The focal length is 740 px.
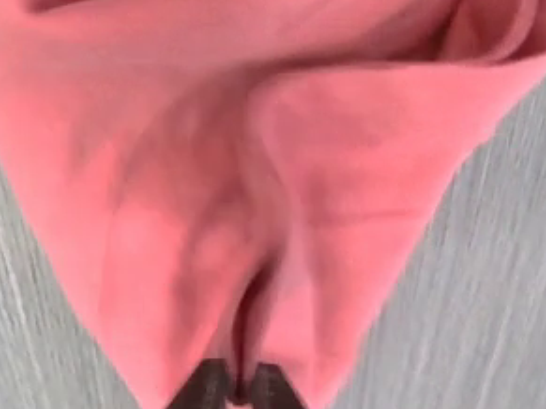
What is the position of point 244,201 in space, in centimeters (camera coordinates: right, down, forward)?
(-0.7, 0.0, 17.6)

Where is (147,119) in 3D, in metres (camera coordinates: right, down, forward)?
(-0.029, -0.019, 0.170)

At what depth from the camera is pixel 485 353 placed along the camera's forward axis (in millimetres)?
290

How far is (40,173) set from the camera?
0.552ft

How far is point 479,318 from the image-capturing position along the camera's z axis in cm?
27.6

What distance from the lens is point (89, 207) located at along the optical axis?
17.2 centimetres

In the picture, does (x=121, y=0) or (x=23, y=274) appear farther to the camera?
(x=23, y=274)

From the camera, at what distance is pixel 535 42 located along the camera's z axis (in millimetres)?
187

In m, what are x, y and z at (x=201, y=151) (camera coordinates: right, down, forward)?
(-0.017, -0.012, 0.175)

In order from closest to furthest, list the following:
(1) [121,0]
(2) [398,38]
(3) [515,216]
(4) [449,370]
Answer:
(1) [121,0]
(2) [398,38]
(3) [515,216]
(4) [449,370]

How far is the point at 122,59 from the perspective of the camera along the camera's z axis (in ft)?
0.533

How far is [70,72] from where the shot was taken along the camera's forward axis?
16.2 centimetres

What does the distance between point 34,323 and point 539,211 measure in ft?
0.556

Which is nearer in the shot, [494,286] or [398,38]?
[398,38]

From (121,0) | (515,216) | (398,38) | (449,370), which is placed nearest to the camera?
(121,0)

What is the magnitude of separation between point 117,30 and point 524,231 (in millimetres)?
163

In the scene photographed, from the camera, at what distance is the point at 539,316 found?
0.289m

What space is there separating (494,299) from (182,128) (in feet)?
0.502

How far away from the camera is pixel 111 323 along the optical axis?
0.184 meters

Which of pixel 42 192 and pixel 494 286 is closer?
pixel 42 192

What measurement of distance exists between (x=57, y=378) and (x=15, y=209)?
0.204 ft

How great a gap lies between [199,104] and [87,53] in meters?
0.028

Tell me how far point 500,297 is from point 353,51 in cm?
13.4
